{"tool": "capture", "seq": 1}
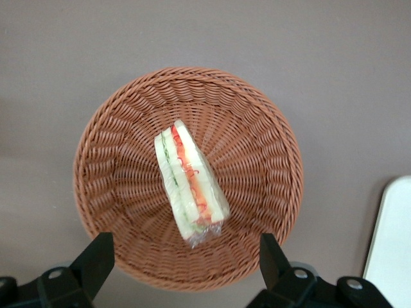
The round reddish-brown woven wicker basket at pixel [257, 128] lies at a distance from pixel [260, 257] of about 22.2 centimetres.
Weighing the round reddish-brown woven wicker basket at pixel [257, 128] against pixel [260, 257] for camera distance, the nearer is pixel [260, 257].
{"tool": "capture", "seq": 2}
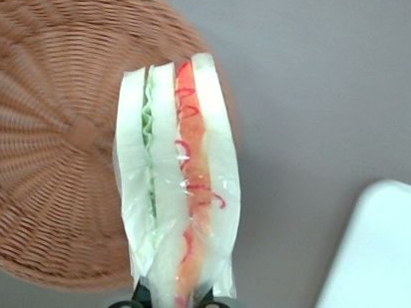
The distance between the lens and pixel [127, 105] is 18.9 centimetres.
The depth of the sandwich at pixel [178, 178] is 15.8 centimetres.
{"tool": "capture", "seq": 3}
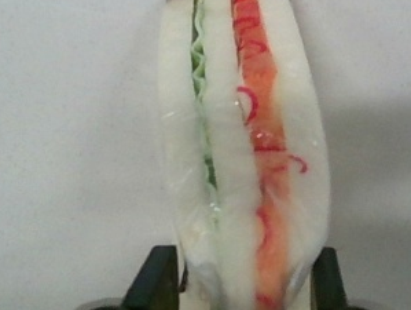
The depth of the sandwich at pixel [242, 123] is 16.1 centimetres.
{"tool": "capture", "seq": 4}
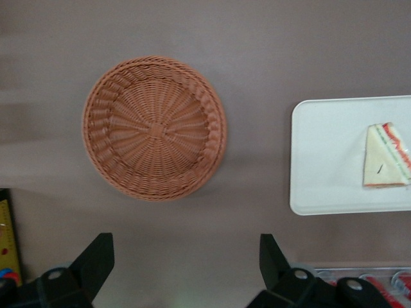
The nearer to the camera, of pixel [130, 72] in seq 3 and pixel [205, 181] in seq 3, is pixel [205, 181] in seq 3.
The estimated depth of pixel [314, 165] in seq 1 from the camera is 37.3 centimetres.
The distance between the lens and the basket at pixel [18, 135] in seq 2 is 38.9 centimetres.
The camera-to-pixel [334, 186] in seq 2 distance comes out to 41.2 centimetres.
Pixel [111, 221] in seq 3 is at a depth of 23.5 centimetres.
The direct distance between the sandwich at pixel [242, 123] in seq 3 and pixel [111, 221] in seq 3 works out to 9.6 centimetres.
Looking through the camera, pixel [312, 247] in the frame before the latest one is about 14.6 centimetres away.
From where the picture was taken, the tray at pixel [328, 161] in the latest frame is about 56.5 centimetres away.
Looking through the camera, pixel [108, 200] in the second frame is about 39.9 centimetres away.
